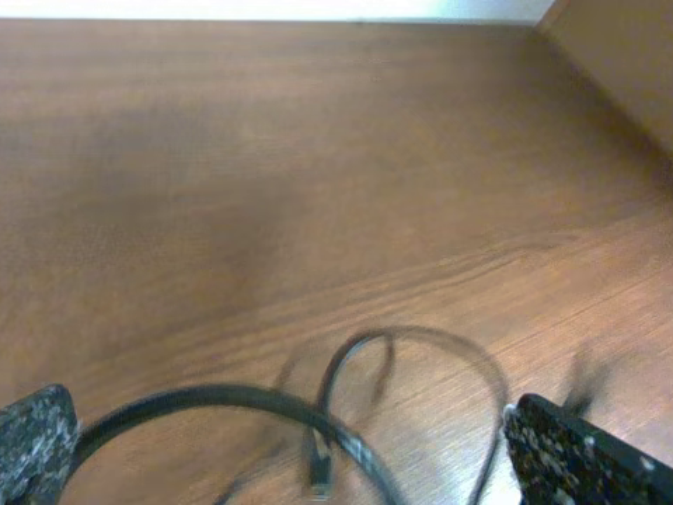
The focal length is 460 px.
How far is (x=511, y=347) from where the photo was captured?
431 mm

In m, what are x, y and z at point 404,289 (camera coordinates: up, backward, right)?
(-0.034, -0.421, 0.061)

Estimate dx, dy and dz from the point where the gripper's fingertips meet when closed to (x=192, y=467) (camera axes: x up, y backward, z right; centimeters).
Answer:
(-10.2, -18.5, -8.3)

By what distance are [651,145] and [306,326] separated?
723mm

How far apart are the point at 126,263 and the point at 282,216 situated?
0.465 ft

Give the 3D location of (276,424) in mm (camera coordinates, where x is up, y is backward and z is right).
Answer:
(-120, -314, -42)

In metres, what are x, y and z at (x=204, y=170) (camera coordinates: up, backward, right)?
(0.076, -0.413, -0.123)

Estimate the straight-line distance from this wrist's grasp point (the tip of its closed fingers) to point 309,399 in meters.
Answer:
0.249

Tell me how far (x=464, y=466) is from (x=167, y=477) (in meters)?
0.216

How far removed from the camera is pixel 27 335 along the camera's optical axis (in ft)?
0.929

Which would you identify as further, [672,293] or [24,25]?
[672,293]

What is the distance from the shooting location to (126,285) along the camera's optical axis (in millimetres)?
327

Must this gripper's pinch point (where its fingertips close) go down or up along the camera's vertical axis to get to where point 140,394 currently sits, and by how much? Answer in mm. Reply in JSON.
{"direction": "down", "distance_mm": 60}

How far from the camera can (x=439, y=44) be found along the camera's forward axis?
716 mm

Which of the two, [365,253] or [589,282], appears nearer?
[365,253]

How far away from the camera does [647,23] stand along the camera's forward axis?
2.569ft

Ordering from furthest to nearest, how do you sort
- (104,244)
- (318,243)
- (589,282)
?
(589,282)
(318,243)
(104,244)

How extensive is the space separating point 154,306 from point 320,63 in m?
0.387

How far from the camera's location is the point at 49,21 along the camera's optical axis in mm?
444

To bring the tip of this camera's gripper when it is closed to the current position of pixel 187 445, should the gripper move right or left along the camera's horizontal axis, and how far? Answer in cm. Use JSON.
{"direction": "left", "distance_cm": 8.8}

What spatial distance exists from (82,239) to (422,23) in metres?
0.632

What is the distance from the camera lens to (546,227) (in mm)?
550

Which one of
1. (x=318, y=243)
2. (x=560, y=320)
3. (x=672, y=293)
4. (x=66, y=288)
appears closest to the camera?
(x=66, y=288)

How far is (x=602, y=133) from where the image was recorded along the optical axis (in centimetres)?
74.2

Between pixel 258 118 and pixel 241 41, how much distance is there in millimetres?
131

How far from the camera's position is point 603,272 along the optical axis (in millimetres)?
544

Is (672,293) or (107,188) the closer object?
(107,188)
